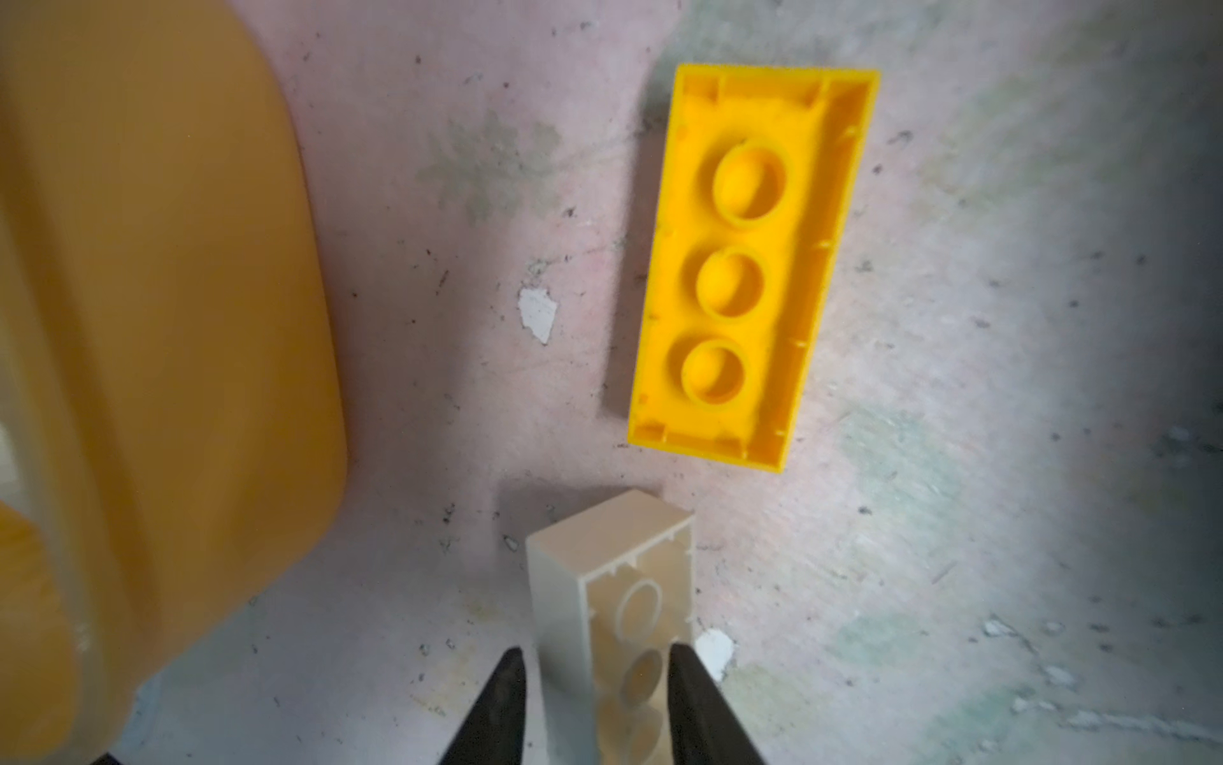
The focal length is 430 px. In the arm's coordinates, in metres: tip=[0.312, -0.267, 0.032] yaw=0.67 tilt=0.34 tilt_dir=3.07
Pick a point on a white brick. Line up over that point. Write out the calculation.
White brick: at (615, 569)
Spot straight below the gripper: (593, 662)
Offset right in the picture ≈ 0.005 m
Offset up in the picture ≈ 0.026 m
Picture right, in the arm's axes = (cos(yaw), sin(yaw)) = (cos(0.67), sin(0.67)) = (0.784, 0.621)
Picture up, in the arm's axes = (-sin(yaw), cos(yaw)) = (-0.621, 0.784)
Move = offset right × picture right + offset up × picture up = 0.005 × (0.784, 0.621) + 0.026 × (-0.621, 0.784) = (-0.012, 0.023) m
Goal = tip + move = (0.312, -0.267) + (-0.012, 0.023) = (0.300, -0.244) m
Length of the move = √((-0.012)² + 0.023²) = 0.026 m
Lined up to begin with (within 0.02 m)? 0.026 ≥ 0.02, so no
